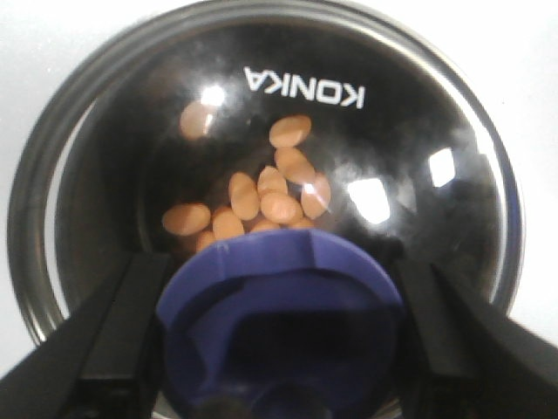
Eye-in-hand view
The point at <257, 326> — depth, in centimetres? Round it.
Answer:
9 centimetres
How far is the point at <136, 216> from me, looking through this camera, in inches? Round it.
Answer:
9 inches
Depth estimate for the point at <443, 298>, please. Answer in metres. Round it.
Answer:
0.09 metres
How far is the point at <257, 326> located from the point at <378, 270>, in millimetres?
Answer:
28 millimetres
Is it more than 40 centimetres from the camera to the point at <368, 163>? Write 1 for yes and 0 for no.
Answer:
0
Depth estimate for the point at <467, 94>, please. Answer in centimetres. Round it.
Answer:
17 centimetres
